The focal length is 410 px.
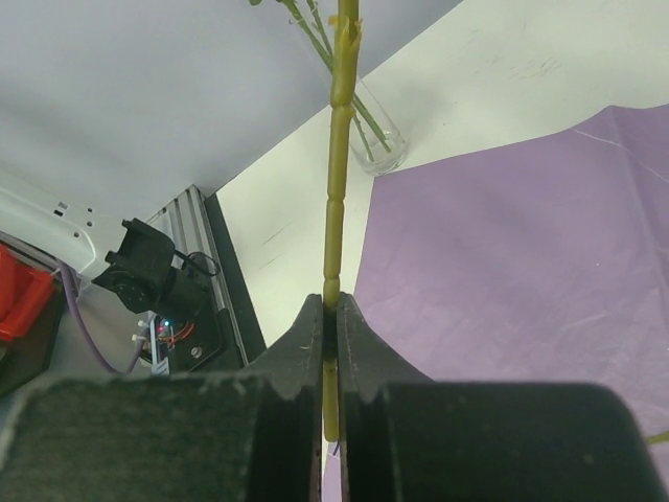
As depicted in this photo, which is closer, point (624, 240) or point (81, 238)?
point (624, 240)

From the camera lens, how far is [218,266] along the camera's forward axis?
59.7 centimetres

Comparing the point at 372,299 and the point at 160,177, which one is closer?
the point at 372,299

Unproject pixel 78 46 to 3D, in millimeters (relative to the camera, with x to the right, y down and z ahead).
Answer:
(-382, -312, 600)

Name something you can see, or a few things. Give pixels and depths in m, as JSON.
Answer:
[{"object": "vase", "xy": [375, 141], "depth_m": 0.513}]

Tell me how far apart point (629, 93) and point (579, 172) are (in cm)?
11.1

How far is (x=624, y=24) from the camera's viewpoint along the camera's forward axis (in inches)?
18.71

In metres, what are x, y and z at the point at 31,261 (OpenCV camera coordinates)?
(-0.560, 0.011, 0.744)

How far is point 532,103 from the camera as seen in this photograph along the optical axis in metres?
0.477

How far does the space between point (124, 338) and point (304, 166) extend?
38.2cm

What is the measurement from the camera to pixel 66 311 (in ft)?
2.455

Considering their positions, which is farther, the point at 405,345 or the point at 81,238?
the point at 81,238

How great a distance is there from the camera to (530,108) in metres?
0.475

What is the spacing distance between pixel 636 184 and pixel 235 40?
2.002 feet

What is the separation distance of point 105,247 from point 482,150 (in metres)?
0.436

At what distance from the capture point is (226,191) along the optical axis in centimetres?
72.5

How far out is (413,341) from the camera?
381 mm

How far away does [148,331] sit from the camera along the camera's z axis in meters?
0.604
